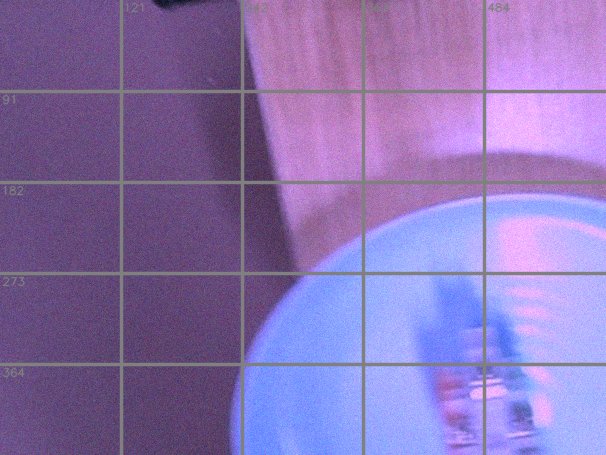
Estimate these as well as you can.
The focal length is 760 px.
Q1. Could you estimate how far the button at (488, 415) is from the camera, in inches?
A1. Approximately 9.1 in

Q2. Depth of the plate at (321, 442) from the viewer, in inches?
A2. Approximately 11.0 in

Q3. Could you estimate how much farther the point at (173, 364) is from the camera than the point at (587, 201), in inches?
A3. Approximately 9.4 in

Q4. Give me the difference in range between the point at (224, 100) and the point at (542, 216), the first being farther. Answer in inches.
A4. Approximately 6.6 in

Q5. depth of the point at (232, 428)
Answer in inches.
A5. Approximately 18.8 in

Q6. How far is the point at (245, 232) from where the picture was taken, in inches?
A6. Approximately 16.8 in

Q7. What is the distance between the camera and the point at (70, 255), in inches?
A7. Approximately 17.4 in

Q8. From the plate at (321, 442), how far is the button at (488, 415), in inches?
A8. Approximately 2.9 in

